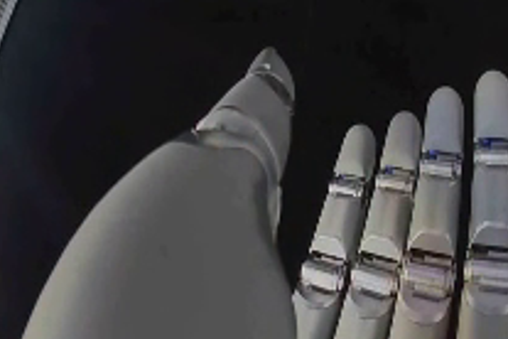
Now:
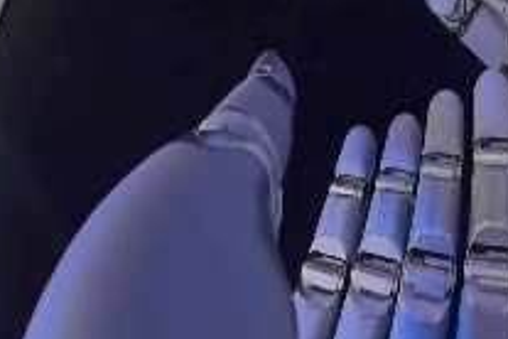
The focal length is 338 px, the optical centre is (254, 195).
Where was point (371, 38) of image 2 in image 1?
[378, 57]
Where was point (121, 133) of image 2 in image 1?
[130, 141]
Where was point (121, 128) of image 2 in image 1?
[130, 137]
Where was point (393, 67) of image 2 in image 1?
[400, 87]
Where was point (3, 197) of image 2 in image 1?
[11, 199]
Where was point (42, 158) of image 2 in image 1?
[51, 162]
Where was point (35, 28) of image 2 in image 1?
[46, 32]
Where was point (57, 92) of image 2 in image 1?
[67, 97]
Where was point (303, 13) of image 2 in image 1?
[312, 30]
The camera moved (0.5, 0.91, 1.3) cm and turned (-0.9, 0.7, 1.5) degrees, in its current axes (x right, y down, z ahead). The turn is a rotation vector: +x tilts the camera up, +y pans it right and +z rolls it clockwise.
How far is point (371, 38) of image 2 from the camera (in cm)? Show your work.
Match in image 1: (378, 57)
Lens distortion: too large to triangulate
Depth by eye: about 57.8 cm
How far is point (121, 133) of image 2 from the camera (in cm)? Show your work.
Match in image 1: (130, 141)
Lens distortion: too large to triangulate
Depth by eye: about 72.1 cm
